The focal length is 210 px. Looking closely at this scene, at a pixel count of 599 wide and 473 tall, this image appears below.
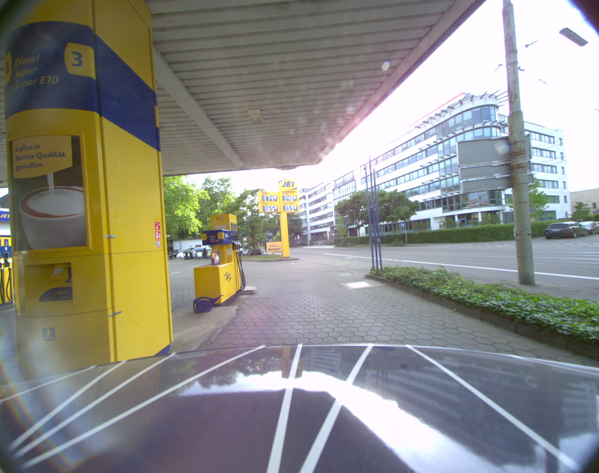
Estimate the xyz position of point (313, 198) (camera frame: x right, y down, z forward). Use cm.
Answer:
(479, -1524, 7955)

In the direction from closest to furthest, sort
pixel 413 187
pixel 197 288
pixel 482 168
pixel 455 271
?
pixel 197 288 → pixel 482 168 → pixel 455 271 → pixel 413 187

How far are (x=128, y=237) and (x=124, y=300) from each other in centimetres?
65

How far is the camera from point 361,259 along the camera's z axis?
17455mm

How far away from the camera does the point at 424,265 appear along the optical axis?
1216 centimetres

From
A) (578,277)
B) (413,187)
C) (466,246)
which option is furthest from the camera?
(413,187)

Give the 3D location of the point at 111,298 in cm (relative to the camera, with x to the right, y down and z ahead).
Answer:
(-181, 57, 201)

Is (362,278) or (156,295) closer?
(156,295)

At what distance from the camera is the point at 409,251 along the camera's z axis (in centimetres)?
2102

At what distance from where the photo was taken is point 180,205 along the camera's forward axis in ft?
115

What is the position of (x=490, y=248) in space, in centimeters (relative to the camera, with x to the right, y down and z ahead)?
(1626, 84, 1801)

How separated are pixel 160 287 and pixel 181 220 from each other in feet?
139

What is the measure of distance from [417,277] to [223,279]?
18.1ft

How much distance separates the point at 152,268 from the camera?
2.55m

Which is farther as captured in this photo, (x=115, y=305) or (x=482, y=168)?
(x=482, y=168)

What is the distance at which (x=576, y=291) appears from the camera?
5.71 m

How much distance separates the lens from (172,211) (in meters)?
34.3

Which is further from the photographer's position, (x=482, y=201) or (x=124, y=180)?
(x=482, y=201)

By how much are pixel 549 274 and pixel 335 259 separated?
499 inches

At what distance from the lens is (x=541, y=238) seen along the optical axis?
935 inches

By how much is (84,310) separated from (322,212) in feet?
242

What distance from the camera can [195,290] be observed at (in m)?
4.60

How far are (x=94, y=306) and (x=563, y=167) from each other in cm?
7481
